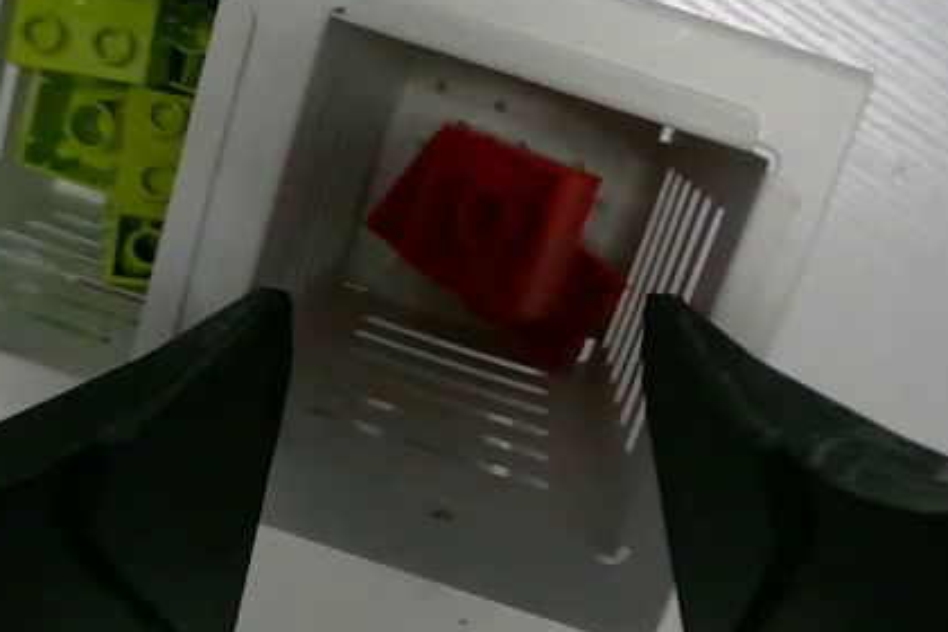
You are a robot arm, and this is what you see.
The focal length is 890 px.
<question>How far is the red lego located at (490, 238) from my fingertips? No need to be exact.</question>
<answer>approximately 6 cm</answer>
